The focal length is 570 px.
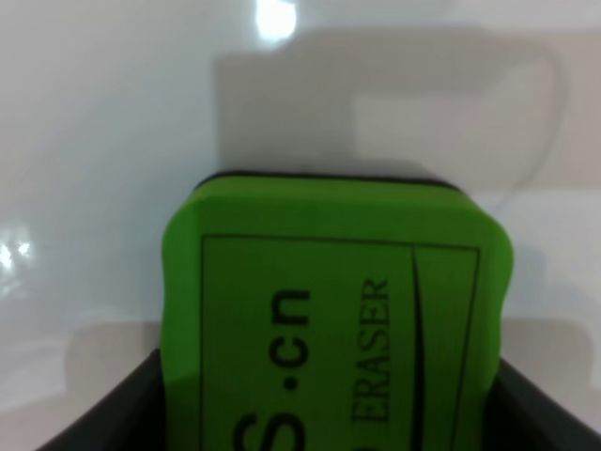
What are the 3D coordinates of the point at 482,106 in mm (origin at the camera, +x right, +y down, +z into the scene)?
(32, -22, 106)

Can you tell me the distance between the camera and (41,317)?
11.6 centimetres

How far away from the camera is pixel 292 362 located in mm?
91

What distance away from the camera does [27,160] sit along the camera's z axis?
10.5 cm

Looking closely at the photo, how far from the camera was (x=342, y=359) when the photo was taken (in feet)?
0.298

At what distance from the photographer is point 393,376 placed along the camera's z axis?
0.300 feet

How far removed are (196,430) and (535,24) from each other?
0.296ft

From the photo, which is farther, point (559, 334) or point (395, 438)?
point (559, 334)

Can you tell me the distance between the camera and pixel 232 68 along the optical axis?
3.99 inches

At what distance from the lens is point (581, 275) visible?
118 millimetres

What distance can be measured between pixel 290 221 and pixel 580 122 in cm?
6.1

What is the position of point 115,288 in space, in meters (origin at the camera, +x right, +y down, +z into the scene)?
(-0.038, 0.012, 0.115)

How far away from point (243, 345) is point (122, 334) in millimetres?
40

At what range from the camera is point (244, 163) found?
0.352ft

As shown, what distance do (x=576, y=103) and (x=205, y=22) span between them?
0.069 meters

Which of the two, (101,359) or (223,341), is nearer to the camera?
(223,341)

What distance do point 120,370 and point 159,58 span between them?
0.065m

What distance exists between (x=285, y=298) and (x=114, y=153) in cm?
4.4

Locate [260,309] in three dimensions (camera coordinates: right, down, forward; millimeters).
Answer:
(-7, 13, 89)

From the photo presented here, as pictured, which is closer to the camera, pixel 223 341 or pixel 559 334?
pixel 223 341

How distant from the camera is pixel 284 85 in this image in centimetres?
10.3
